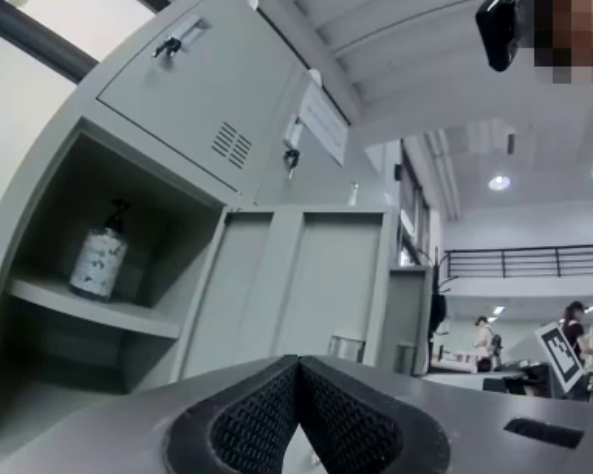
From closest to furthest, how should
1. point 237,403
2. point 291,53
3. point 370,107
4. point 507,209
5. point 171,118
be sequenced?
point 237,403
point 171,118
point 291,53
point 370,107
point 507,209

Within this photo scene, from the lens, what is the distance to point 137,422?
5.0 cm

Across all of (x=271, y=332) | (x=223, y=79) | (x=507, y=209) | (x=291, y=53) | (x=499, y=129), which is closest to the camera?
(x=271, y=332)

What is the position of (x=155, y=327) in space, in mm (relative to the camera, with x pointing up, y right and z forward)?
(-137, -215, 311)

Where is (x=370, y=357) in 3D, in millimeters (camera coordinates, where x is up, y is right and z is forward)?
(-116, 72, 206)

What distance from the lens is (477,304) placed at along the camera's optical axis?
469.6cm

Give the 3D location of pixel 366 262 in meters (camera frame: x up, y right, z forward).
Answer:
(-0.028, 0.077, 0.250)

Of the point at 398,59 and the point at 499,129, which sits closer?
the point at 398,59

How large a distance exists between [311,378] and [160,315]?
0.414 m

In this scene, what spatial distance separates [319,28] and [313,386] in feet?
5.990

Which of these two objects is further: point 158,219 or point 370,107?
point 370,107

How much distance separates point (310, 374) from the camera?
9.3 centimetres

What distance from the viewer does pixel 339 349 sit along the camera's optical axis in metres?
0.224

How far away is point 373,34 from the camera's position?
3.869 ft

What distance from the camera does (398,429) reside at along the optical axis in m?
0.052

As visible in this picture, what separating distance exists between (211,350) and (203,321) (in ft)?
0.151

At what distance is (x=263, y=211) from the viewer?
333mm

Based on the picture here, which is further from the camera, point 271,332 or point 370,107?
point 370,107

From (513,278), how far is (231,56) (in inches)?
263.58

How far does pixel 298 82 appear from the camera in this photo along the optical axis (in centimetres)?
53.1

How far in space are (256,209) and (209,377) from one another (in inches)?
10.85

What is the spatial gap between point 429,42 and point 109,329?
208.2 centimetres

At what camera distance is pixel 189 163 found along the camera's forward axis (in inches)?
12.59
